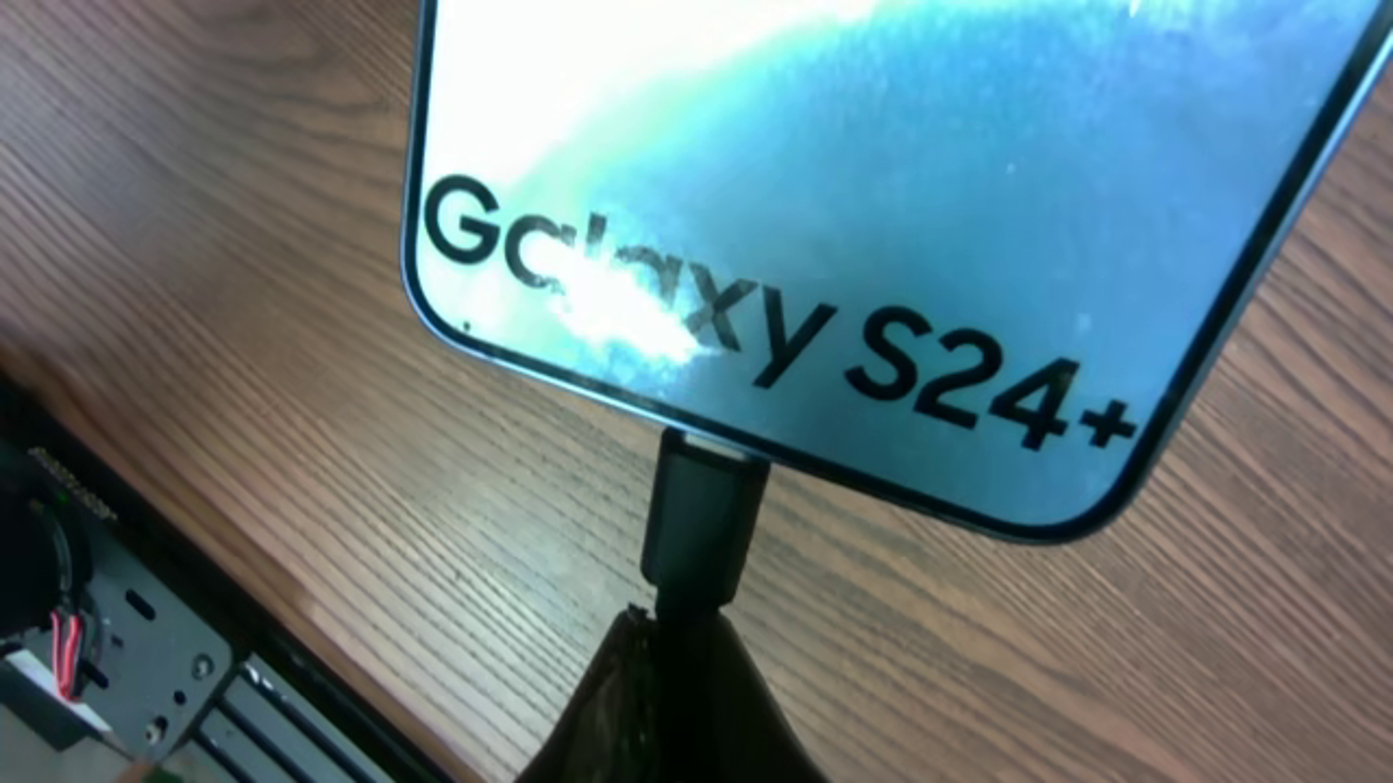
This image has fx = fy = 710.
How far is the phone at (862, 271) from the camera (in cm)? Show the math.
Physical size: about 7.9 cm
Endpoints: (403, 271), (1265, 271)
Size in the image = 1265 - 403 = 862 px
Distance = focal length * physical size / size in the image = 710 * 7.9 / 862 = 6.5 cm
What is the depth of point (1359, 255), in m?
0.217
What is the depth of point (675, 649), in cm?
7.9
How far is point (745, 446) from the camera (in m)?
0.072
